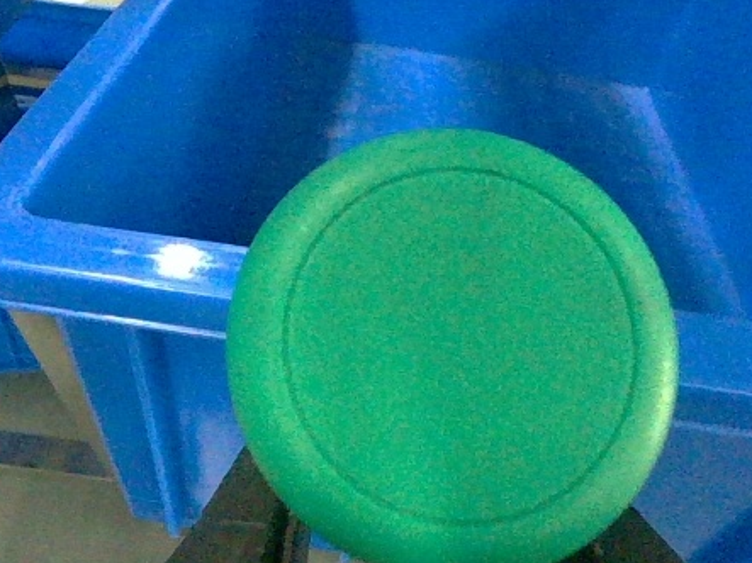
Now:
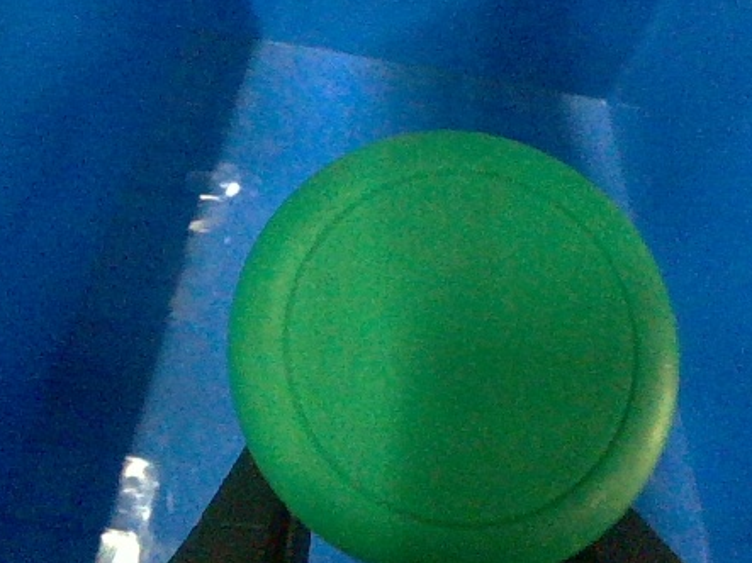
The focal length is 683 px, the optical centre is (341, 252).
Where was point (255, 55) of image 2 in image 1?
[357, 55]
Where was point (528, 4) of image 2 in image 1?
[579, 6]
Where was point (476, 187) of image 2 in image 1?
moved
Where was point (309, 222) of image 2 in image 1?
moved
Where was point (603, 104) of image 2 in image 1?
[646, 91]
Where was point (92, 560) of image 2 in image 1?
hidden
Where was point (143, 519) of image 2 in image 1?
hidden
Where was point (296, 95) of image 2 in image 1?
[392, 81]
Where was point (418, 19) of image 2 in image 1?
[489, 24]
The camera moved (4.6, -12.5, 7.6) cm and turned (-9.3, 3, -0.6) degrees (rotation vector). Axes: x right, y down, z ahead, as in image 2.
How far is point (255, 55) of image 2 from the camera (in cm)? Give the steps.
Match in image 1: (357, 55)
Lens distortion: small
Without the rotation = (357, 55) rotated by (9.3, -3, 0.6) degrees = (324, -72)
Parallax in y = -72 − 55 = -127 px
Pixels from centre = -72 − 252 = -324 px
Depth = (focal length × move down − pixels from centre × move ahead) ÷ parallax = (683 × (-12.5) − (-324) × 7.6) ÷ (-127) = (-8537.5 − (-2462.4)) ÷ (-127) = -6075.1 ÷ (-127) = 47.8 cm
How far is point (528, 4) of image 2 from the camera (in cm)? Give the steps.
Match in image 1: (579, 6)
Lens distortion: small
Without the rotation = (579, 6) rotated by (9.3, -3, 0.6) degrees = (559, -120)
Parallax in y = -120 − 4 = -124 px
Pixels from centre = -120 − 252 = -372 px
Depth = (focal length × move down − pixels from centre × move ahead) ÷ parallax = (683 × (-12.5) − (-372) × 7.6) ÷ (-124) = (-8537.5 − (-2827.2)) ÷ (-124) = -5710.3 ÷ (-124) = 46.1 cm
